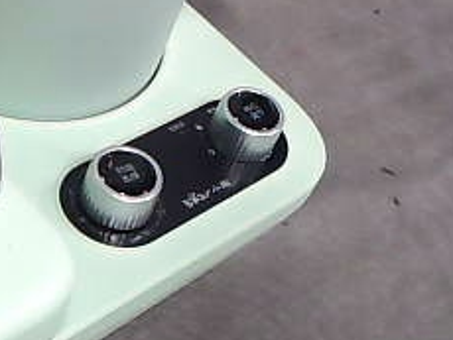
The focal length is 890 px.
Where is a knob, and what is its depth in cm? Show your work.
Pixel: (123, 175)
Edges: (108, 228), (133, 148)
Span in the image = sqrt((133 - 108)^2 + (228 - 148)^2) = 84 px
True span ≈ 3.8 cm
Depth = focal length * true span / span in the image = 890 * 3.8 / 84 = 40.3 cm
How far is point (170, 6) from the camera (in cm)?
39.4
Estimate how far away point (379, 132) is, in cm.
55.9
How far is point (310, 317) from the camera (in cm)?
45.7
